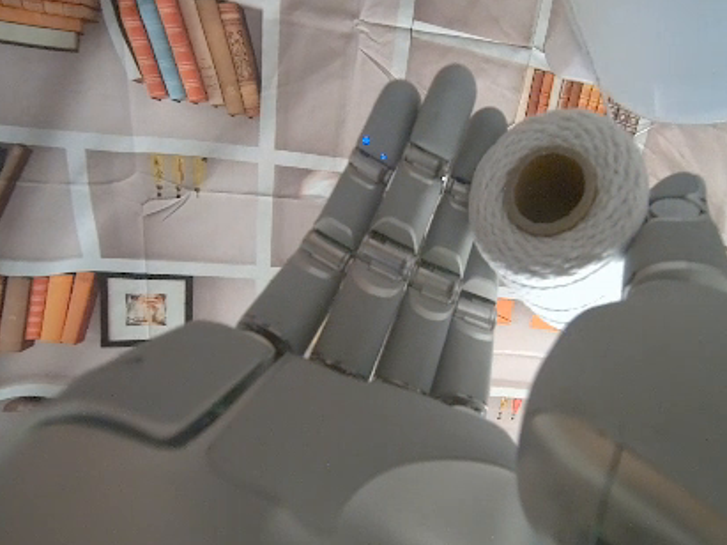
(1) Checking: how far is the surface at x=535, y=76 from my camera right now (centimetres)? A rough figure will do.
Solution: around 50 centimetres
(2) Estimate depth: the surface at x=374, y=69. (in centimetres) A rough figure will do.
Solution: around 49 centimetres
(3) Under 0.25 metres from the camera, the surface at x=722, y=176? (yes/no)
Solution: no
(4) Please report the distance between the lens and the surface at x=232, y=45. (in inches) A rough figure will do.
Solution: around 19 inches
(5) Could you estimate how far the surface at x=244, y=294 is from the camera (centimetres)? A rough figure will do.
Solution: around 56 centimetres
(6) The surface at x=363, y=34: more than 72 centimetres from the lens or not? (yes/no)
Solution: no
